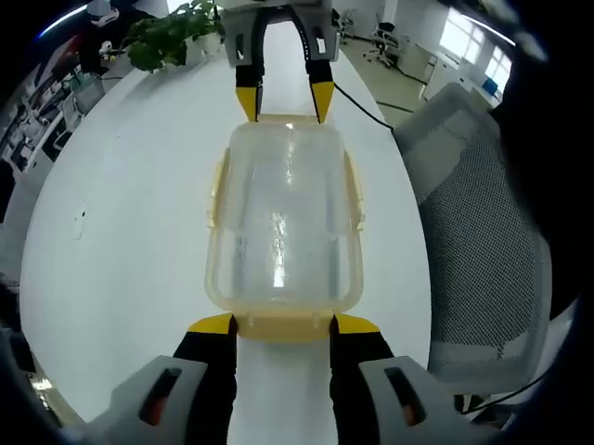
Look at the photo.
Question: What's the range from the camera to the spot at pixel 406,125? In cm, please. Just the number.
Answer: 28.4

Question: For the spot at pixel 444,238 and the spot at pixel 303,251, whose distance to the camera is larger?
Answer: spot at pixel 444,238

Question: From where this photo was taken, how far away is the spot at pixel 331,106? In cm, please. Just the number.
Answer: 32.7

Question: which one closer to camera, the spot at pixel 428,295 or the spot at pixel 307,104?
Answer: spot at pixel 428,295

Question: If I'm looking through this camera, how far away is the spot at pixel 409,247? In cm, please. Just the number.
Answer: 21.6

